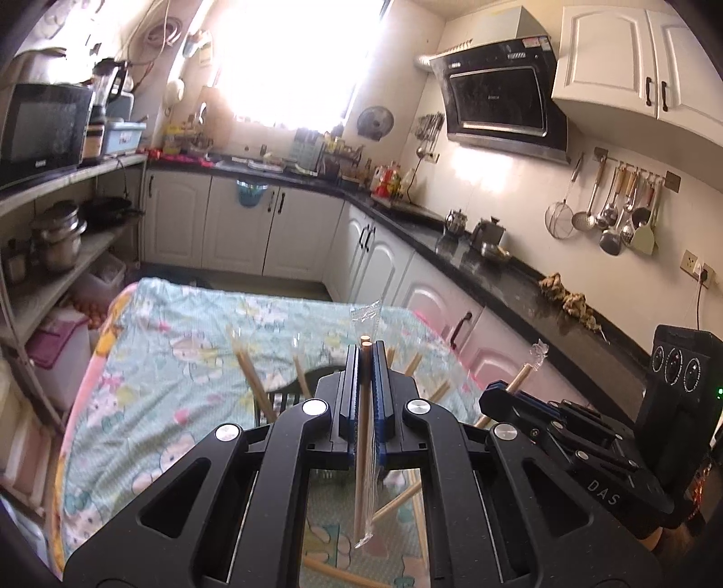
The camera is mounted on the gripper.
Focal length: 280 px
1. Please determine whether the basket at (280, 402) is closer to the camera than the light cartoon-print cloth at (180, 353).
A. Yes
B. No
A.
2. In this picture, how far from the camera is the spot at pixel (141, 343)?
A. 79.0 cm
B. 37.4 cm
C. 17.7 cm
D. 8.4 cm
B.
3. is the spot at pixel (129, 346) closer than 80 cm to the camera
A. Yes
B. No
A.
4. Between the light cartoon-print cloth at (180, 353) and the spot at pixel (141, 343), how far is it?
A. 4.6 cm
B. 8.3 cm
B.
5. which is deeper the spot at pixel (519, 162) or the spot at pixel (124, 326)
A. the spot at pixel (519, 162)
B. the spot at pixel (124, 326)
A.
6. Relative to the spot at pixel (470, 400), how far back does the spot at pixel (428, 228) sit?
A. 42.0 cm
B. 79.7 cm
B.
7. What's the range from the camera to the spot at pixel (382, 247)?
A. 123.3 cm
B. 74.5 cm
A.
